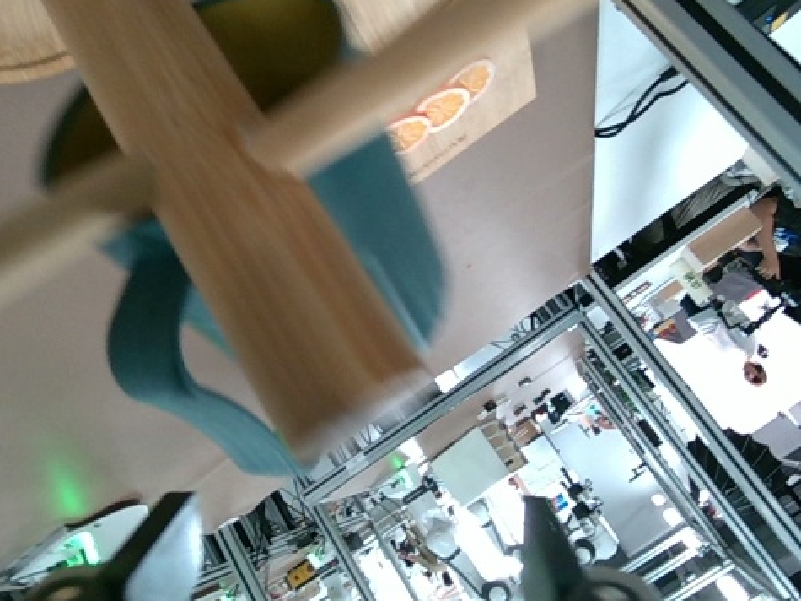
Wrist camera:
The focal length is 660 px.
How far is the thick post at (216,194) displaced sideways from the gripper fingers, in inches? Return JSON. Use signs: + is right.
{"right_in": -0.7}
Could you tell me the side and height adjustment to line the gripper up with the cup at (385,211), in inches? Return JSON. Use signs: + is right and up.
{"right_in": 0.3, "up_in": 3.2}
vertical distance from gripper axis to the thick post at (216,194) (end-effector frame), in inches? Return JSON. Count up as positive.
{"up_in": 3.3}
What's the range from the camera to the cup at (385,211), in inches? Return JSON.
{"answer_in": 5.4}
